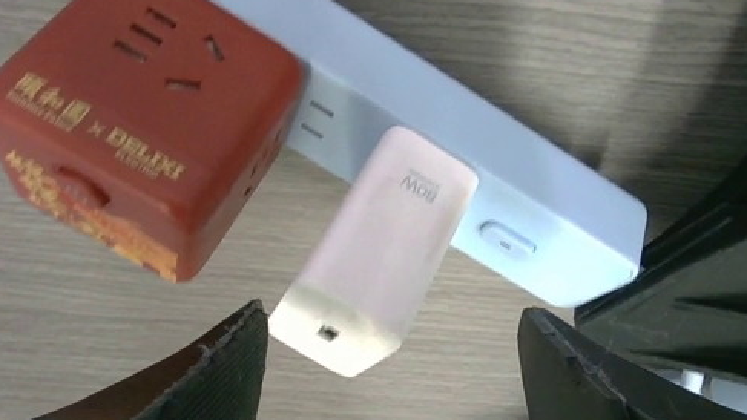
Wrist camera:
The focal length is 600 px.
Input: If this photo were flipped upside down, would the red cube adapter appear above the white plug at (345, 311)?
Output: no
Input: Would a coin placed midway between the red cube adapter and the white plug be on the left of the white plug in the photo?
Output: yes
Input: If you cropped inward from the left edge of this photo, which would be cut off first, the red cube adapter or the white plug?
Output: the red cube adapter
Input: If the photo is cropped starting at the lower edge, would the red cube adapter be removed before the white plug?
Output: no
